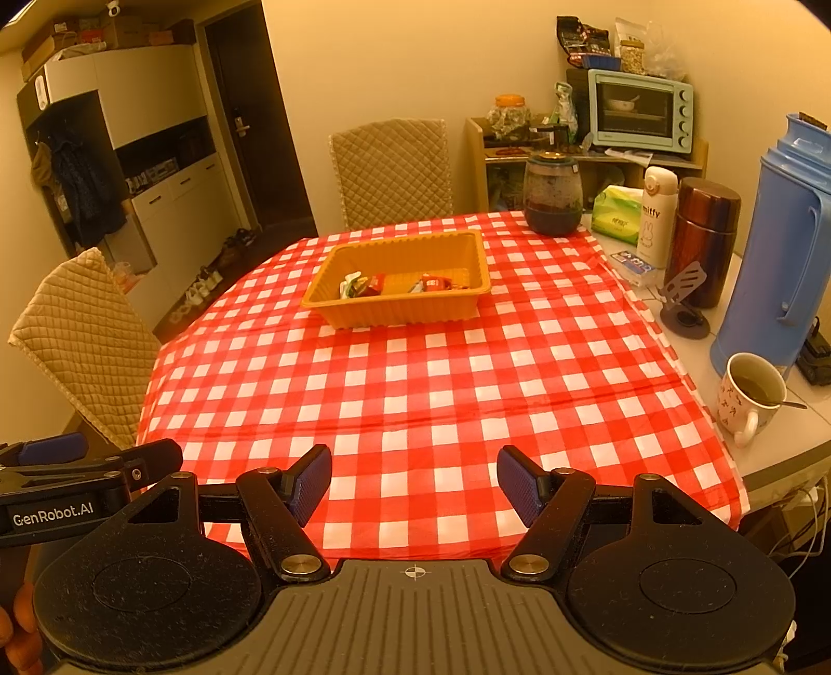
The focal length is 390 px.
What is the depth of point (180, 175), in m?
2.233
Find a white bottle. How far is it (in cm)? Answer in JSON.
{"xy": [657, 216], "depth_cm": 55.2}
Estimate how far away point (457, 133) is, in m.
1.406
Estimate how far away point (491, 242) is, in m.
0.749
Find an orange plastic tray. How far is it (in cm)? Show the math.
Position in the image: (394, 311)
Opposite edges: (306, 291), (489, 272)
Apparent size = √((489 - 306)² + (291 - 272)²) = 184 px
Physical size ≈ 27.5 cm
Distance from the camera = focal length × physical size / apparent size = 390 × 27.5 / 184 = 58.3 cm
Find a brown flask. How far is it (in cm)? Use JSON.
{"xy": [706, 238], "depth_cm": 44.6}
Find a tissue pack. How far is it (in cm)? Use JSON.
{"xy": [617, 213], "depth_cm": 69.3}
